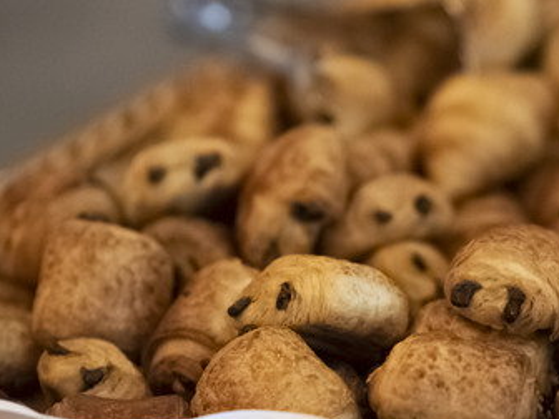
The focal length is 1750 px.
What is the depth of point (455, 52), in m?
0.797
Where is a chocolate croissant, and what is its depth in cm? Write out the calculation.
Pixel: (326, 305)
Edge pixels: (243, 291), (408, 316)
Size in the image = sqrt((408 - 243)^2 + (316 - 291)^2) = 167 px
Real size ≈ 5.7 cm
Distance from the camera = focal length * real size / size in the image = 1750 * 5.7 / 167 = 59.7 cm
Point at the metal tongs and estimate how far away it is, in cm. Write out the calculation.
Pixel: (320, 34)
Edge pixels: (170, 17), (463, 47)
Size in the image = sqrt((463 - 170)^2 + (47 - 17)^2) = 295 px
Real size ≈ 13.6 cm
Distance from the camera = focal length * real size / size in the image = 1750 * 13.6 / 295 = 80.7 cm
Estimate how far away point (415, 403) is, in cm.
57.0
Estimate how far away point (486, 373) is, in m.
0.574
